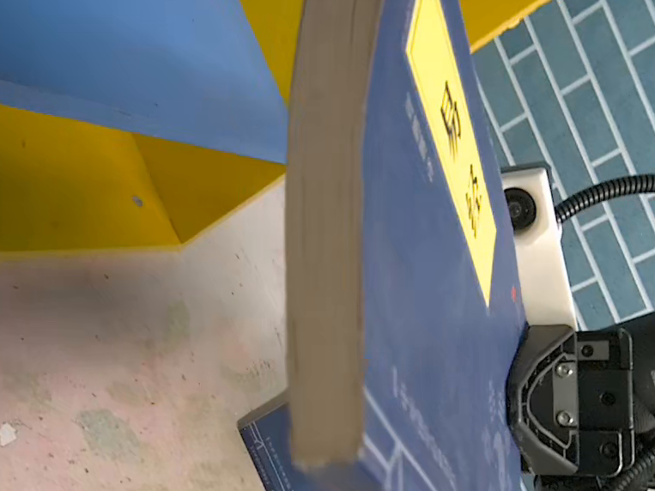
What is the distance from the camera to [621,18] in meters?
0.711

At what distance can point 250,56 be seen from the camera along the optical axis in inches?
17.29

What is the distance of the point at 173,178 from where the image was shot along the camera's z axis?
0.497 metres

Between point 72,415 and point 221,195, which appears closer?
point 72,415

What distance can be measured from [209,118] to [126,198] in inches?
6.03

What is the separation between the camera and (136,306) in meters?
0.434

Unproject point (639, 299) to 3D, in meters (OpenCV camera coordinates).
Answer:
(0.398, 0.067, 0.714)

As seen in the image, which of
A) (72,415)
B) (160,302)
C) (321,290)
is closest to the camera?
(321,290)

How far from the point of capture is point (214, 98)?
36.0cm

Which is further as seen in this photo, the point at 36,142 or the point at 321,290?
the point at 36,142

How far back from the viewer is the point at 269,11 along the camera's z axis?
46.0cm

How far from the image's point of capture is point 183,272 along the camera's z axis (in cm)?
50.0

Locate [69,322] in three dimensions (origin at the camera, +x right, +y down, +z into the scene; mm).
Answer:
(-165, 49, 380)

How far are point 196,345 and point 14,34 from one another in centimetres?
27.3

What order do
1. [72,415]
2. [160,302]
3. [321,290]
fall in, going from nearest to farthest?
[321,290], [72,415], [160,302]

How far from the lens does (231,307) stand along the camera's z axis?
536 millimetres

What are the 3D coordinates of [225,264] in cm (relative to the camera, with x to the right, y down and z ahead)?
(-9.6, 2.2, 55.9)

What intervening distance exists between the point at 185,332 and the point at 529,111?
1.706 ft

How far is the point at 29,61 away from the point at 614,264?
684 mm

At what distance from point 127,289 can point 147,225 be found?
0.057 metres

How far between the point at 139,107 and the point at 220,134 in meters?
0.062

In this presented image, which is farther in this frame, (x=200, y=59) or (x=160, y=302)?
(x=160, y=302)

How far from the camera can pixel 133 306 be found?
1.418 ft
